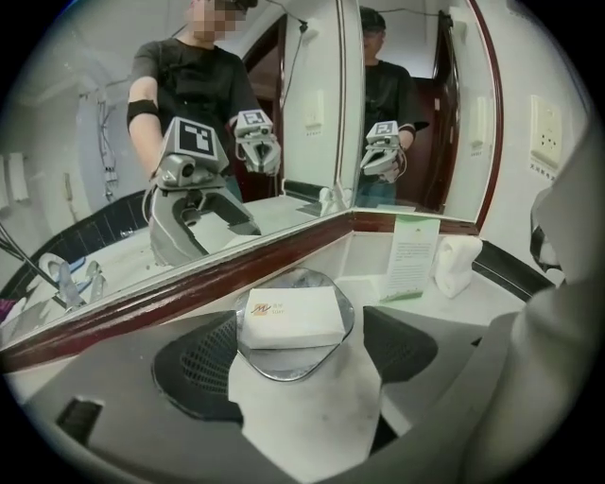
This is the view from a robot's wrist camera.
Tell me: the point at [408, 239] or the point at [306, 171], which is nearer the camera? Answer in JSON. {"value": "point at [408, 239]"}
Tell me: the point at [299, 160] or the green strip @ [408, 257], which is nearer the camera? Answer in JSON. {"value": "green strip @ [408, 257]"}
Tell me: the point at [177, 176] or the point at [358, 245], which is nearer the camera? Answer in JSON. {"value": "point at [177, 176]"}
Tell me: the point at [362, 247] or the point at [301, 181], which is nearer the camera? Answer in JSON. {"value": "point at [362, 247]"}
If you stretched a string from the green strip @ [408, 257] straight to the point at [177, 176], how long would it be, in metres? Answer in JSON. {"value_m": 0.335}
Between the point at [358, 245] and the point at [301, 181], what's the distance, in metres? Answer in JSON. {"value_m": 0.537}
